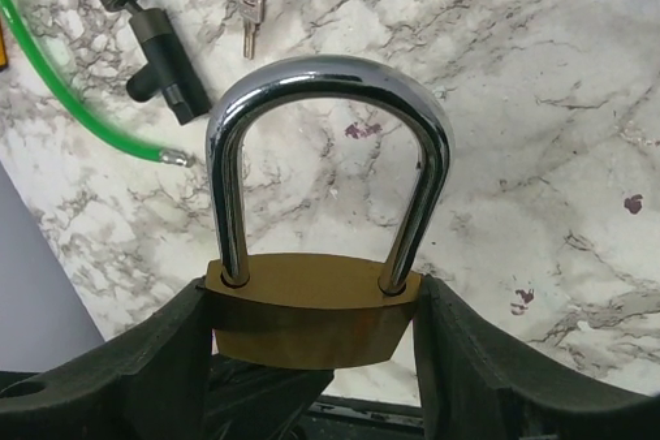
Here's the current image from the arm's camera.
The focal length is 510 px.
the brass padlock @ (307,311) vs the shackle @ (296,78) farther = the brass padlock
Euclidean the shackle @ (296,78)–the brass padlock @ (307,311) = 63 mm
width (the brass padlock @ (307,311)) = 52 mm
